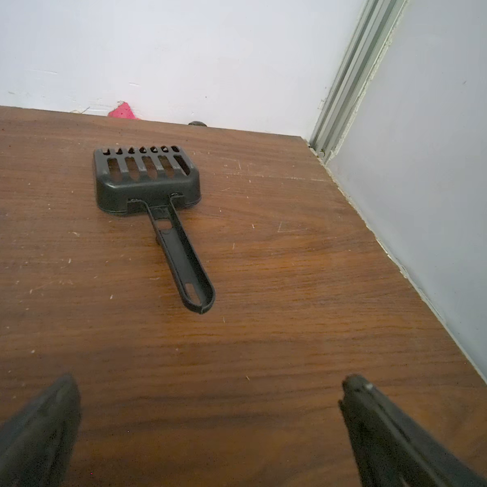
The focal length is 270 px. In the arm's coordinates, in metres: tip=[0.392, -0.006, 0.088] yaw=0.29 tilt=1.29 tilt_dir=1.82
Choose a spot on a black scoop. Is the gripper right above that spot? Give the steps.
Black scoop: at (150, 180)
Spot straight below the gripper: (186, 450)
Error right in the picture ≈ -0.050 m
Error up in the picture ≈ 0.177 m
Picture right, in the arm's axes = (cos(yaw), sin(yaw)) = (cos(0.29), sin(0.29)) = (0.958, 0.286)
Picture up, in the arm's axes = (-sin(yaw), cos(yaw)) = (-0.286, 0.958)
Move = error right × picture right + error up × picture up = -0.050 × (0.958, 0.286) + 0.177 × (-0.286, 0.958) = (-0.099, 0.155) m
Target = tip + move = (0.392, -0.006) + (-0.099, 0.155) = (0.293, 0.149) m
Length of the move = √((-0.099)² + 0.155²) = 0.184 m
Lined up (within 0.02 m)? 0.184 ≥ 0.02, so no
